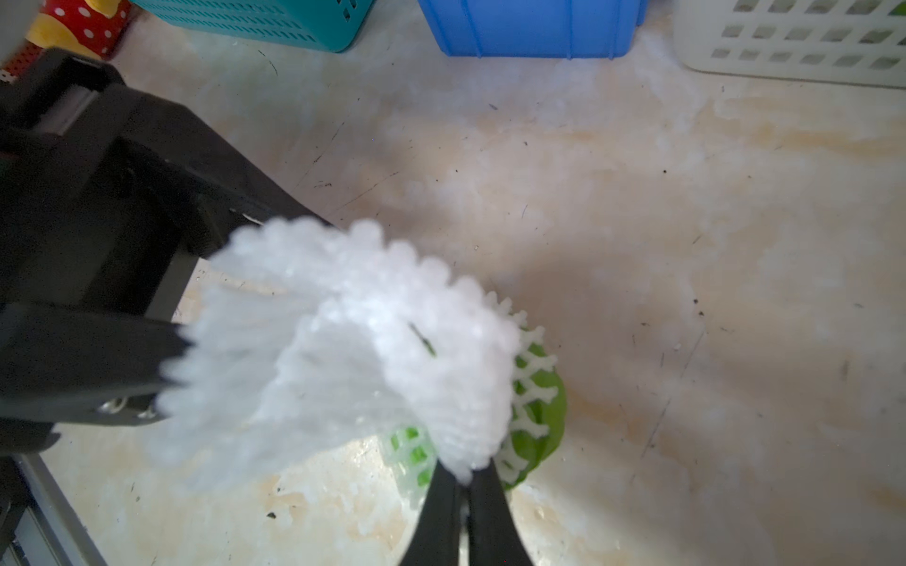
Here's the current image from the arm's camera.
> Measure the sideways offset of the teal basket located at column 313, row 24 from the jaws.
[A] 10.5cm to the right
[B] 10.5cm to the left
[B] 10.5cm to the left
> Checking alignment with the white basket located at column 819, row 40: does the arm go left or right?
[A] right
[B] left
[A] right
> Operator here: in the gripper camera, should I jog up or down to aim at the white basket located at column 819, row 40?
[A] up
[B] down
[A] up
> So how far away from us is the white basket located at column 819, row 40 in this picture?
[A] 6.1cm
[B] 25.9cm
[C] 12.5cm
[D] 2.9cm
[C] 12.5cm
